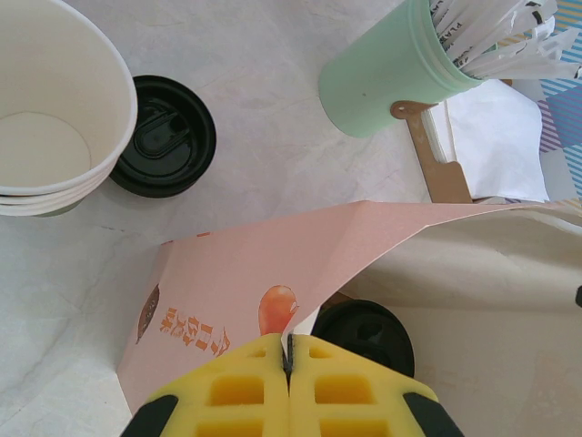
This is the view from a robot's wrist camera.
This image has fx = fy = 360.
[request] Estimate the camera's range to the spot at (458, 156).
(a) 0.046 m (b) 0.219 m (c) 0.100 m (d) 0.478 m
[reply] (d)
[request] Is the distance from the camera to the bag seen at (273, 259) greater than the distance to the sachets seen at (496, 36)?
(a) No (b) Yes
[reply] (a)
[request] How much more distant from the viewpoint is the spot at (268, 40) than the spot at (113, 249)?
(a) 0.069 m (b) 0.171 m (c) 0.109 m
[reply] (c)
